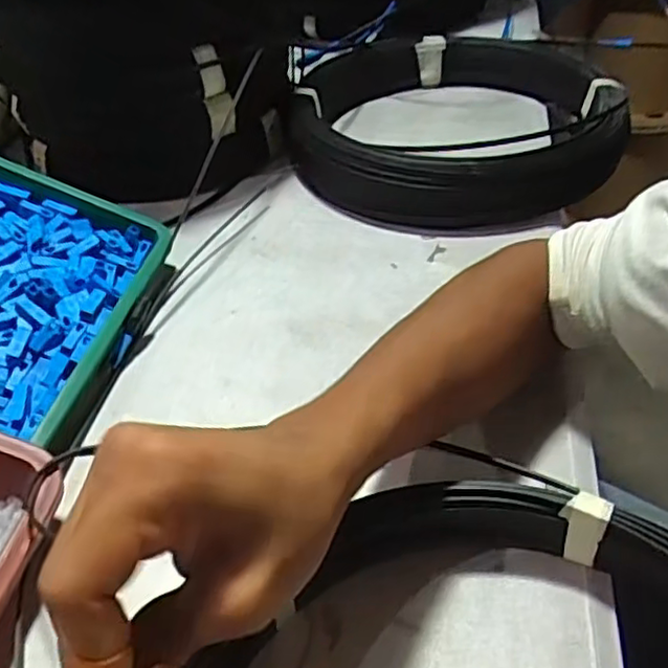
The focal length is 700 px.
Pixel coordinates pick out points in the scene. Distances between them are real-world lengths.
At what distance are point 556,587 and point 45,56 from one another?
1.658 ft

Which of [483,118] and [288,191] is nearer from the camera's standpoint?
[288,191]

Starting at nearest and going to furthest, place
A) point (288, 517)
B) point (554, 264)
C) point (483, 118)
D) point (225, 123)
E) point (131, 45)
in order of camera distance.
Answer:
point (288, 517) → point (554, 264) → point (131, 45) → point (225, 123) → point (483, 118)

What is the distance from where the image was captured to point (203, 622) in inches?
8.86

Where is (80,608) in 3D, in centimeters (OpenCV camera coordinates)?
(-7.2, 7.8, 19.8)

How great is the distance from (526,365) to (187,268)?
283 millimetres

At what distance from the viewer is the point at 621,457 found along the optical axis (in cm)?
123.2

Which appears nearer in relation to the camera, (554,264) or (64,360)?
(554,264)

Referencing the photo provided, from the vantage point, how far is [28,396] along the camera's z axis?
16.57 inches

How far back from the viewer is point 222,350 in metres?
0.48

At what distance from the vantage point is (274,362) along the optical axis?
46.8 centimetres

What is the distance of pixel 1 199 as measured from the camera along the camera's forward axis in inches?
20.69

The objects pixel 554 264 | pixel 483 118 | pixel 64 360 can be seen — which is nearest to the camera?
pixel 554 264

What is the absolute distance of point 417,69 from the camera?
0.75 m

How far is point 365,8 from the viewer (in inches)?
33.59

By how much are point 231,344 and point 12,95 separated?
1.083 ft

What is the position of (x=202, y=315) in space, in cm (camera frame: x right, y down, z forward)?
(-9.6, -1.3, 51.1)

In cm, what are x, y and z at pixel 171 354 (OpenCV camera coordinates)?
(-11.2, 1.4, 48.0)

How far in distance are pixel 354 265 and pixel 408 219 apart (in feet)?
0.20

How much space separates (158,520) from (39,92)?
0.48 meters

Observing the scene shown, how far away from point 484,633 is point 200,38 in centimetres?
45.9

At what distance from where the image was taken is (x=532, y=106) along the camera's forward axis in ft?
2.38

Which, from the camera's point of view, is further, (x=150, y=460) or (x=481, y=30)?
(x=481, y=30)
